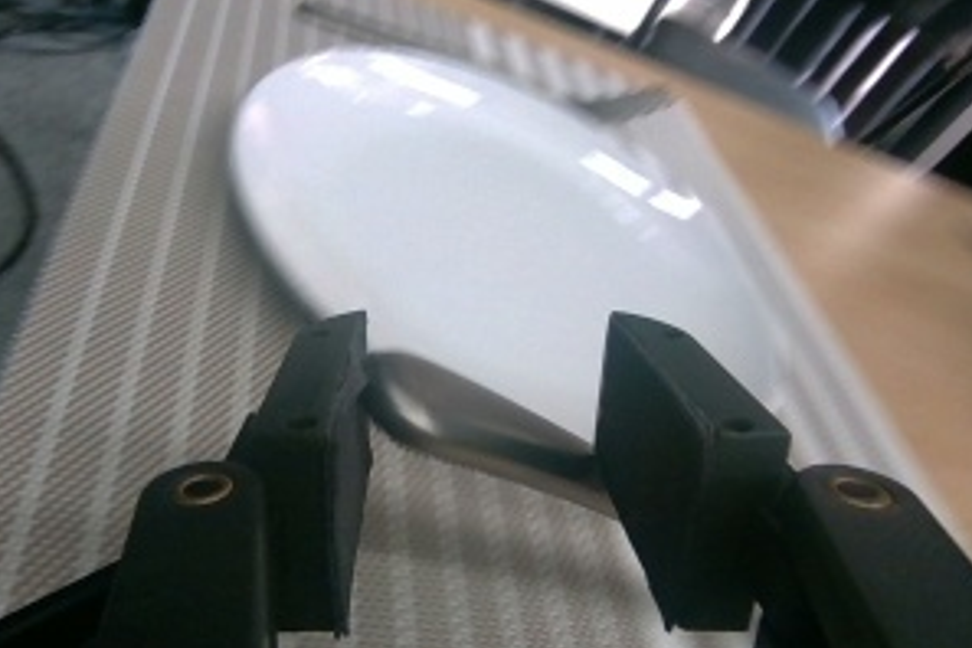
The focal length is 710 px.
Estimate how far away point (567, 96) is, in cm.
38.5
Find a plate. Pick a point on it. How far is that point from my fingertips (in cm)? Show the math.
Where the fingertips would meet: at (482, 398), depth ≈ 11.4 cm
Plate: at (459, 211), depth ≈ 26.3 cm
Ahead = object depth - fingertip depth = 26.3 - 11.4 = 14.9 cm
Right of the fingertips ≈ 0.4 cm
Down from the fingertips ≈ -5.9 cm
Total distance = sqrt(ahead^2 + right^2 + down^2) = sqrt(14.9^2 + 0.4^2 + (-5.9)^2) = 16.0 cm
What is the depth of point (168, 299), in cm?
18.3
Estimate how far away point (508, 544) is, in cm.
17.3
